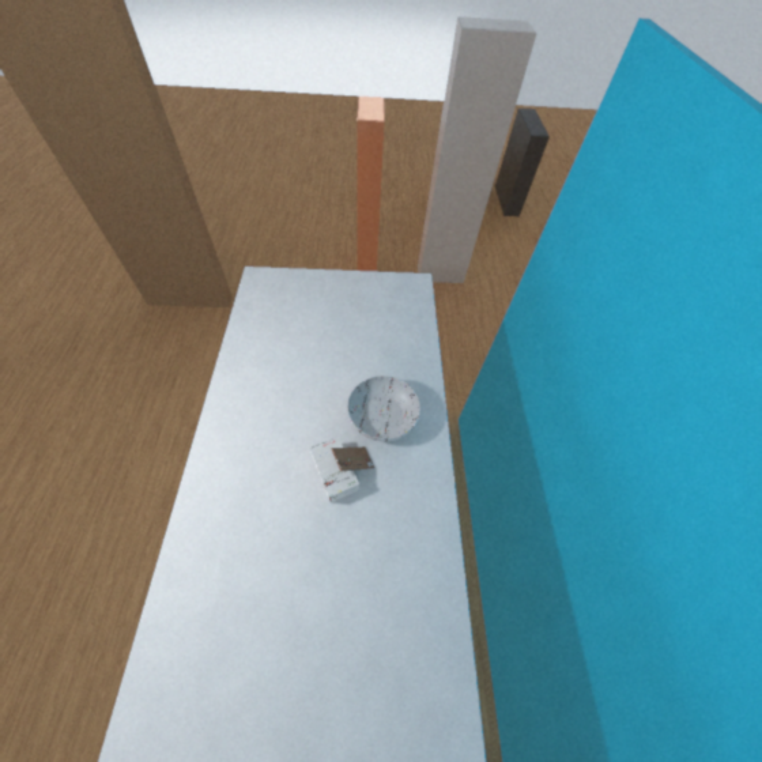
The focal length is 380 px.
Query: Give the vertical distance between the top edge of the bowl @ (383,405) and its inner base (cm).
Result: 4.2 centimeters
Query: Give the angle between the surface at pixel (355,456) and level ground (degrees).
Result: 39 deg
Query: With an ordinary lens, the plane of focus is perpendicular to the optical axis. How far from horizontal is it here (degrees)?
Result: 34 deg
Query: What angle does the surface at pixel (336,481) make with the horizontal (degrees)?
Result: 0 deg
